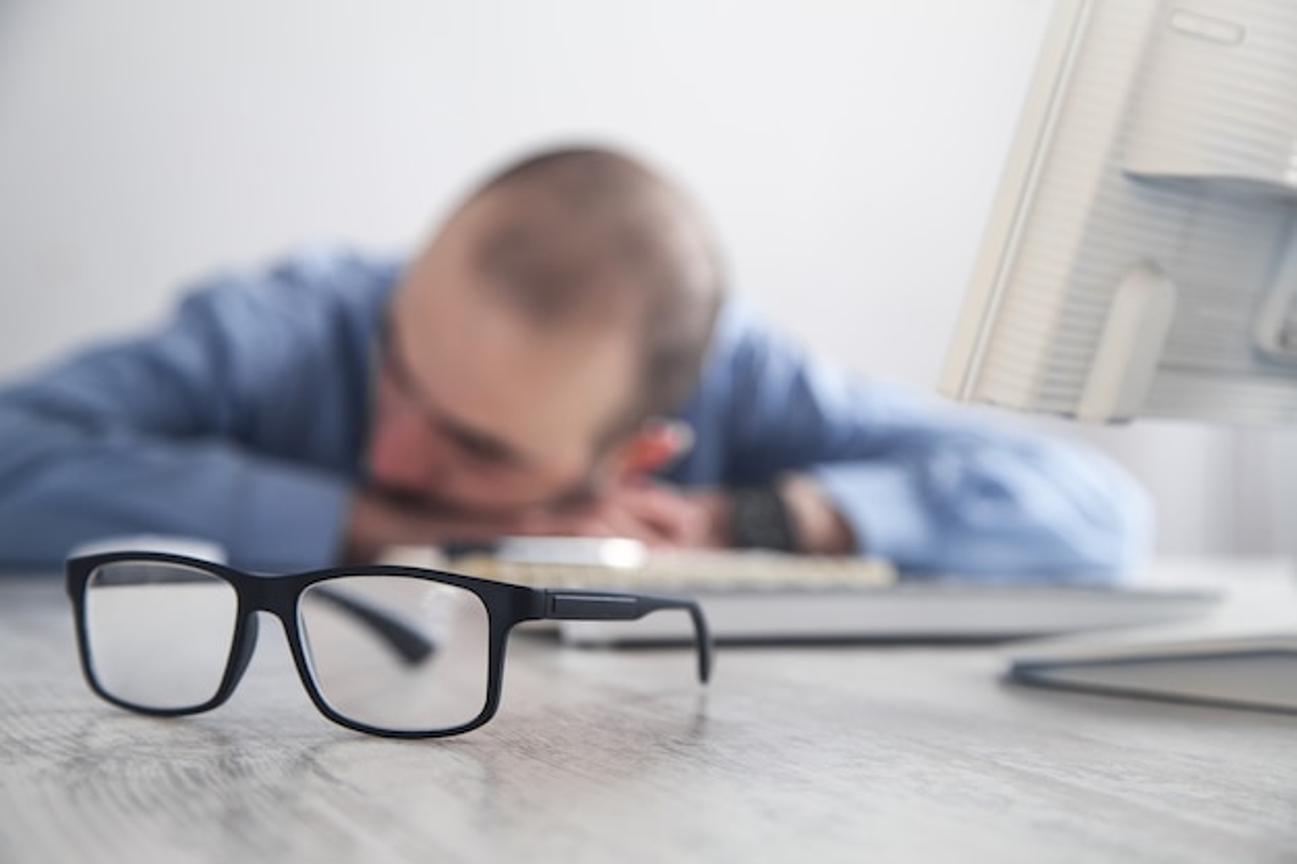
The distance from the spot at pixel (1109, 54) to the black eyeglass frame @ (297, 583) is 25.7 cm.
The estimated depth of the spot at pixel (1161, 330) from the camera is 66.9 cm.
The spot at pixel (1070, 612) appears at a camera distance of 91.1 cm.
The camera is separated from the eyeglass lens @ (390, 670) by 70.3 cm.
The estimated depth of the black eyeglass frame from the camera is 58.2 cm.
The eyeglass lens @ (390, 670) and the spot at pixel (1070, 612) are 31.5 cm apart.
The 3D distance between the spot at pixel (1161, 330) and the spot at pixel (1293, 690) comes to 10.7 cm.
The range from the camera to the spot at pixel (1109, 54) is 63.9 cm.
